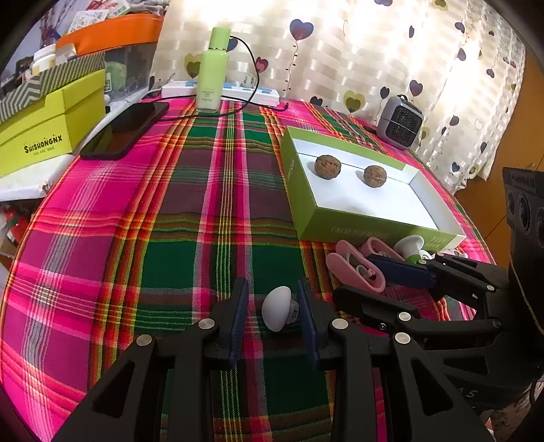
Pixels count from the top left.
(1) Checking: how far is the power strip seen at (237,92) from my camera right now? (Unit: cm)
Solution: 35.5
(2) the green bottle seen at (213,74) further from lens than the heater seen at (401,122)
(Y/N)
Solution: N
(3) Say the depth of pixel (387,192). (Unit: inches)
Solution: 10.1
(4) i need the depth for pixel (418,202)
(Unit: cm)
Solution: 27.3
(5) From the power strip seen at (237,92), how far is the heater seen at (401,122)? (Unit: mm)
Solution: 395
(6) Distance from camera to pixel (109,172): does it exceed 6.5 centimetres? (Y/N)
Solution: Y
